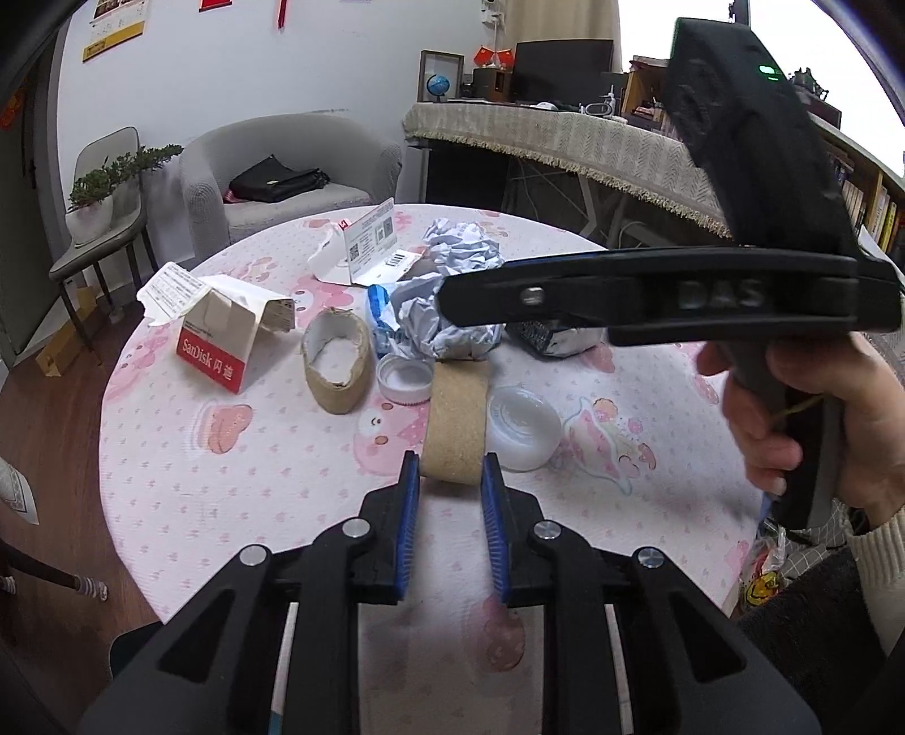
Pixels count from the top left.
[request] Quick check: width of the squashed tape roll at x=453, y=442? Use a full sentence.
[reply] Measured across, the squashed tape roll at x=453, y=442 comes to 0.020 m.
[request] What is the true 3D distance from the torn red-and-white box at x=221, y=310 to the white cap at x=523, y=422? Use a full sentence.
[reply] The real-world distance between the torn red-and-white box at x=221, y=310 and the white cap at x=523, y=422 is approximately 0.166 m.
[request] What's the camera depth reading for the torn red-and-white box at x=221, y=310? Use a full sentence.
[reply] The range from the camera to the torn red-and-white box at x=221, y=310 is 0.159 m.
